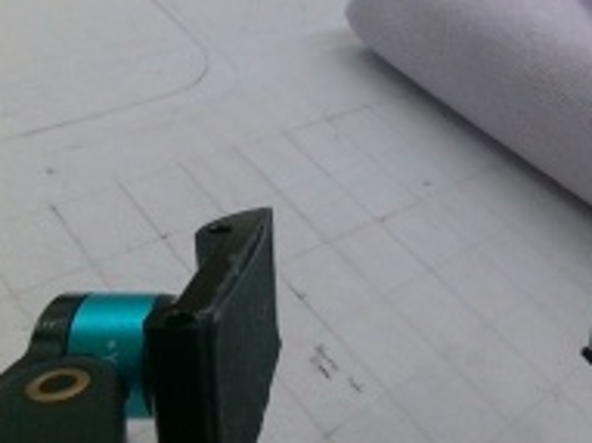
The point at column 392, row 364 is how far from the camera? It's 16.7 centimeters away.
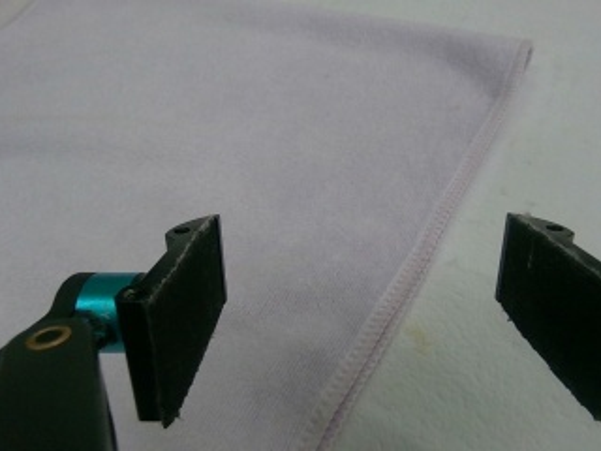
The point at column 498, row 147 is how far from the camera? It's 18.1 centimeters away.
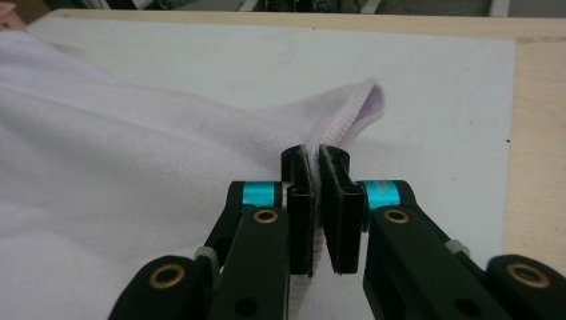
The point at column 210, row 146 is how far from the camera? It's 19.1 centimeters away.
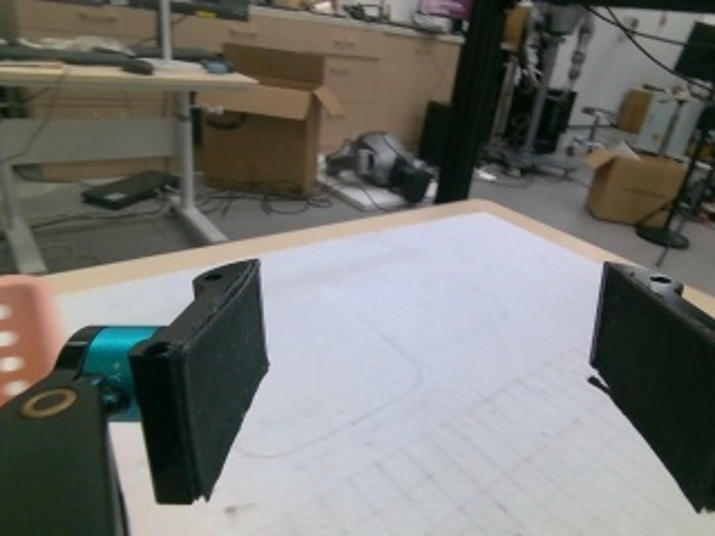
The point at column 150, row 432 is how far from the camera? It's 7.0 centimeters away.
